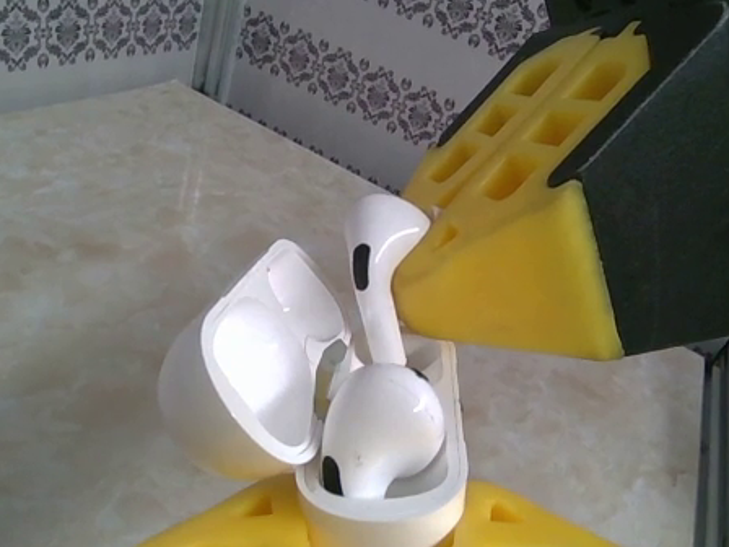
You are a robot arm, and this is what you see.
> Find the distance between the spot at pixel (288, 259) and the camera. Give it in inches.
approx. 4.4 in
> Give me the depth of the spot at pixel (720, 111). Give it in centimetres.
approx. 9.8 cm
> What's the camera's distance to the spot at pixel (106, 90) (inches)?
approx. 29.6 in
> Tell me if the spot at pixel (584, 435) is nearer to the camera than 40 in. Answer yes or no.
yes
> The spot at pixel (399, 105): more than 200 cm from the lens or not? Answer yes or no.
no
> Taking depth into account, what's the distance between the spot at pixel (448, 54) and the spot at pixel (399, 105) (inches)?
approx. 3.4 in
